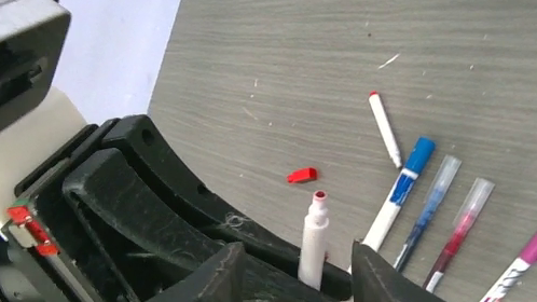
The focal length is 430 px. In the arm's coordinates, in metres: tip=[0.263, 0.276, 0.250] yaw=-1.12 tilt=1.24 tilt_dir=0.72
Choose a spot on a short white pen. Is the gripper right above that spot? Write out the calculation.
Short white pen: pixel (314, 239)
Spot straight below the gripper: (483, 286)
Gap right in the image: about -0.003 m
Gap up in the image: about 0.006 m
Image right, in the arm's axes = (cos(yaw), sin(yaw)) = (cos(-1.12), sin(-1.12)) = (0.436, -0.900)
Image up, in the arm's axes = (-sin(yaw), cos(yaw)) = (0.900, 0.436)
Move = gap right * image right + gap up * image up = -0.003 * (0.436, -0.900) + 0.006 * (0.900, 0.436) = (0.004, 0.005) m
New position = tip + move = (0.263, 0.276) + (0.004, 0.005) = (0.267, 0.281) m
Distance to move = sqrt(0.004^2 + 0.005^2) = 0.006 m
Lined up (within 0.02 m)? 0.006 < 0.02, so yes
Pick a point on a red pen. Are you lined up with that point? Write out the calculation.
Red pen: pixel (482, 188)
Spot straight below the gripper: (483, 286)
Gap right in the image: about 0.012 m
Gap up in the image: about 0.074 m
Image right, in the arm's axes = (cos(yaw), sin(yaw)) = (cos(-1.12), sin(-1.12)) = (0.436, -0.900)
Image up, in the arm's axes = (-sin(yaw), cos(yaw)) = (0.900, 0.436)
Move = gap right * image right + gap up * image up = 0.012 * (0.436, -0.900) + 0.074 * (0.900, 0.436) = (0.072, 0.021) m
New position = tip + move = (0.263, 0.276) + (0.072, 0.021) = (0.335, 0.297) m
Distance to move = sqrt(0.072^2 + 0.021^2) = 0.075 m
Lined up (within 0.02 m)? 0.075 >= 0.02, so no
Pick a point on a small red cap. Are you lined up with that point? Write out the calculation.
Small red cap: pixel (304, 175)
Spot straight below the gripper: (483, 286)
Gap right in the image: about -0.161 m
Gap up in the image: about 0.121 m
Image right, in the arm's axes = (cos(yaw), sin(yaw)) = (cos(-1.12), sin(-1.12)) = (0.436, -0.900)
Image up, in the arm's axes = (-sin(yaw), cos(yaw)) = (0.900, 0.436)
Move = gap right * image right + gap up * image up = -0.161 * (0.436, -0.900) + 0.121 * (0.900, 0.436) = (0.039, 0.198) m
New position = tip + move = (0.263, 0.276) + (0.039, 0.198) = (0.302, 0.474) m
Distance to move = sqrt(0.039^2 + 0.198^2) = 0.202 m
Lined up (within 0.02 m)? 0.202 >= 0.02, so no
